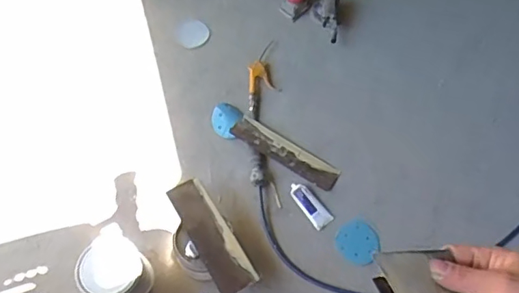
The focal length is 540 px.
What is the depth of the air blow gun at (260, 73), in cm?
173.0
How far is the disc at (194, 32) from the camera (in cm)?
178.0
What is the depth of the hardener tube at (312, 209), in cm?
150.9
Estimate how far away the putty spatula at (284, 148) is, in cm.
157.9
